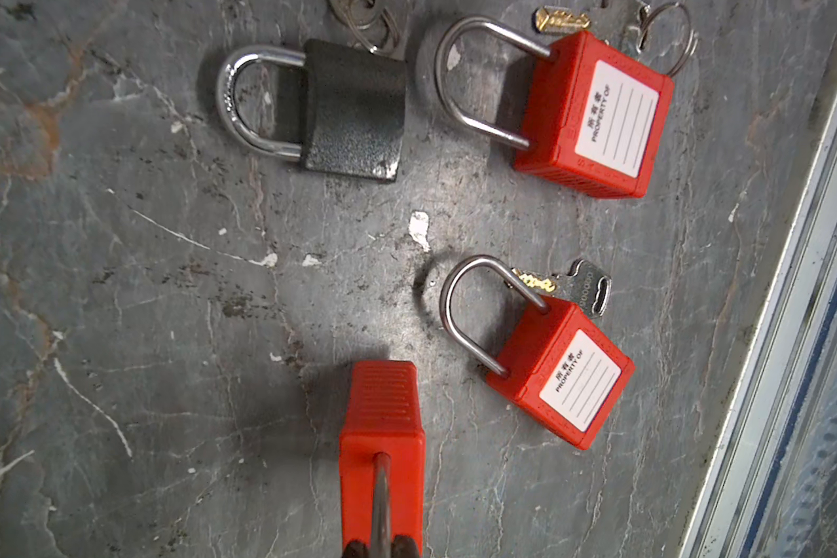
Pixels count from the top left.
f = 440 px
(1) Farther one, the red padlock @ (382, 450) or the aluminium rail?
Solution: The aluminium rail.
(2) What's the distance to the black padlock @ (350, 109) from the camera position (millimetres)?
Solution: Around 121 millimetres.
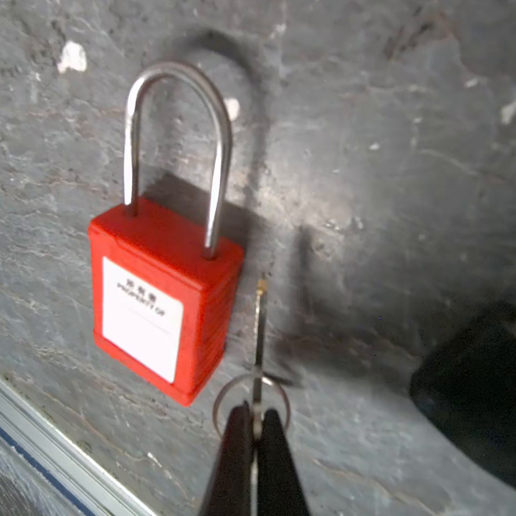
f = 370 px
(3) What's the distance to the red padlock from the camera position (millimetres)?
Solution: Around 94 millimetres.
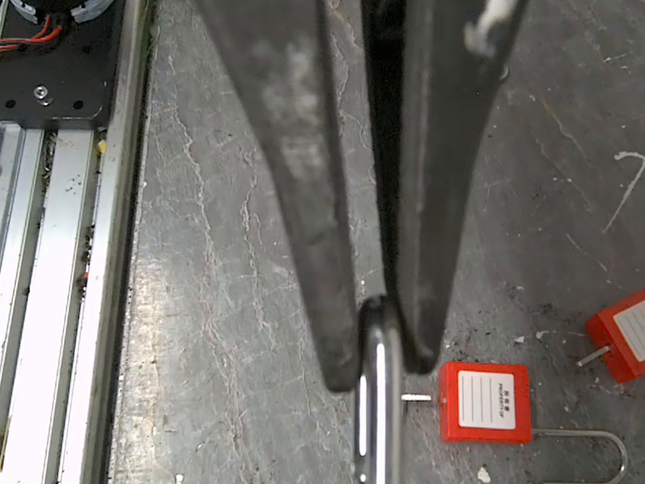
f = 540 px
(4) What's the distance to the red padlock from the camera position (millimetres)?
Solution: Around 285 millimetres.
